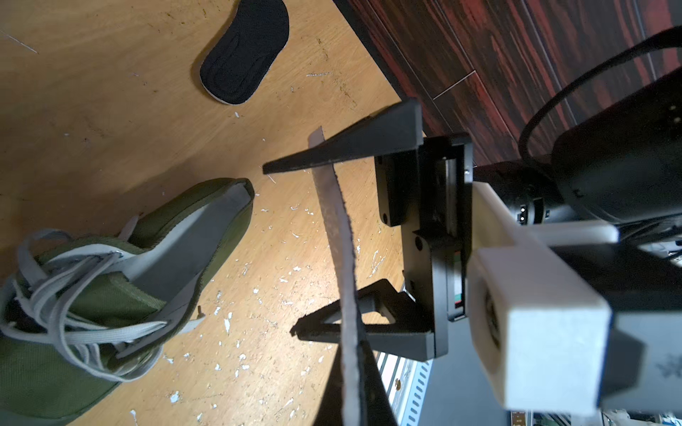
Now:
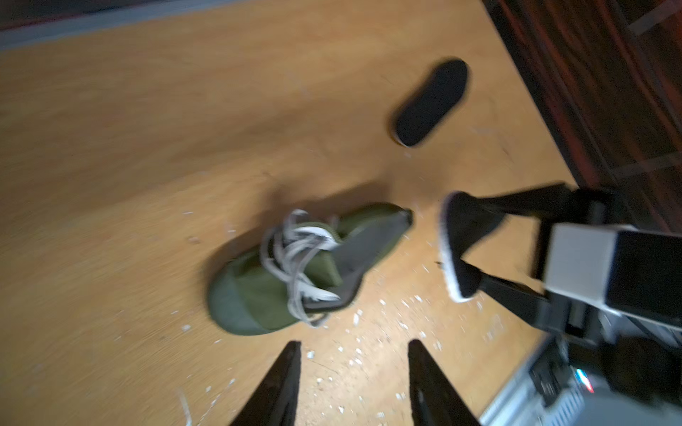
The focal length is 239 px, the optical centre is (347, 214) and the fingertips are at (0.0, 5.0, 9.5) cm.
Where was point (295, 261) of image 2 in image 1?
[53, 310]
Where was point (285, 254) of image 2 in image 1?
[34, 307]
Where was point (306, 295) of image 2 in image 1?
[114, 342]
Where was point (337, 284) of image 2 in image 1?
[157, 307]
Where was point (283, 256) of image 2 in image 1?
[33, 311]
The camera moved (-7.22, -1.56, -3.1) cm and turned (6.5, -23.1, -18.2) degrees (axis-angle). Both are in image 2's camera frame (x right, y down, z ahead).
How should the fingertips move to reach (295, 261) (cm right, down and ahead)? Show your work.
In image 1: (53, 310)
Lens distortion: small
With the camera's turn undone = (53, 310) rotated by (-6.5, 23.1, 18.2) degrees = (203, 249)
Disparity in x = 203 - 295 = -92 px
Pixels from centre = 203 - 347 = -144 px
Depth = (focal length * move right - pixels from centre * move ahead) / disparity = (239 * (-7.22) - (-144) * (-3.1)) / (-92) = (-1725.58 - 446.4) / (-92) = -2171.98 / (-92) = 23.6 cm
Right of the camera ~ -5.2 cm
Down from the camera ~ 4.3 cm
From the fingertips = (right, down, depth) - fingertips = (-5.2, 4.3, 23.6) - (0.0, 5.0, 9.5) = (-5.2, -0.7, 14.1) cm
Would closing now pinch that exact spot? no
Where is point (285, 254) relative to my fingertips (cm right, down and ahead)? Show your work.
In image 1: (34, 307)
Lens distortion: small
With the camera's turn undone = (34, 307) rotated by (-6.5, 23.1, 18.2) degrees = (196, 243)
Disparity in x = 196 - 285 = -89 px
Pixels from centre = 196 - 347 = -151 px
Depth = (focal length * move right - pixels from centre * move ahead) / disparity = (239 * (-7.22) - (-151) * (-3.1)) / (-89) = (-1725.58 - 468.1) / (-89) = -2193.68 / (-89) = 24.6 cm
Right of the camera ~ -6.4 cm
Down from the camera ~ 3.9 cm
From the fingertips = (right, down, depth) - fingertips = (-6.4, 3.9, 24.6) - (0.0, 5.0, 9.5) = (-6.4, -1.1, 15.1) cm
Would closing now pinch that exact spot? no
